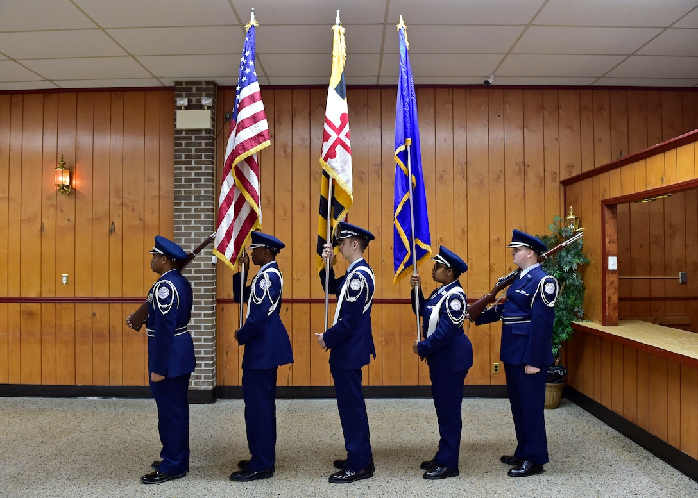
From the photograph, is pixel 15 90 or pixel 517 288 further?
pixel 15 90

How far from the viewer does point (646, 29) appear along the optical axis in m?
3.64

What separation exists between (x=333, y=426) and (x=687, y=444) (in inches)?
101

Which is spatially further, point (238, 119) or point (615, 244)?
point (615, 244)

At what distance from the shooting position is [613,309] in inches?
157

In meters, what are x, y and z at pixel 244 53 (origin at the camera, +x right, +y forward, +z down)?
(-0.73, 3.18, -1.37)

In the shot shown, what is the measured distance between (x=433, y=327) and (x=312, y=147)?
255 cm

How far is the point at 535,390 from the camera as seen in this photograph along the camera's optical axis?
3.03 meters

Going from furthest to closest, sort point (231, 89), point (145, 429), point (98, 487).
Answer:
point (231, 89) → point (145, 429) → point (98, 487)

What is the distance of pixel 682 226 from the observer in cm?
469

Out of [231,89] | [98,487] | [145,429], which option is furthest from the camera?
[231,89]

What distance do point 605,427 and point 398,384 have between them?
1878 millimetres

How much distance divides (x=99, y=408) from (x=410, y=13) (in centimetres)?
452

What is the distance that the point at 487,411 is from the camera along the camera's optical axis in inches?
169

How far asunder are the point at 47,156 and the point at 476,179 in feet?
15.0

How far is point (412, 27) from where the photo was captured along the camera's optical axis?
362 cm

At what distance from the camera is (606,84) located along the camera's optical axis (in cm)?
475

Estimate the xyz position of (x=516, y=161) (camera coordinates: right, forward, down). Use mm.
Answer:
(1761, 4789, -919)

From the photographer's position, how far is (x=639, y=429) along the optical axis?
11.7 ft

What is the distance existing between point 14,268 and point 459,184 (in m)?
4.81

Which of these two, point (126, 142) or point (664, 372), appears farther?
point (126, 142)

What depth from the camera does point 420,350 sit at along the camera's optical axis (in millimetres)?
2906

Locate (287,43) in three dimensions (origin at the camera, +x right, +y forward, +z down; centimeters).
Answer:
(-52, 386, -174)
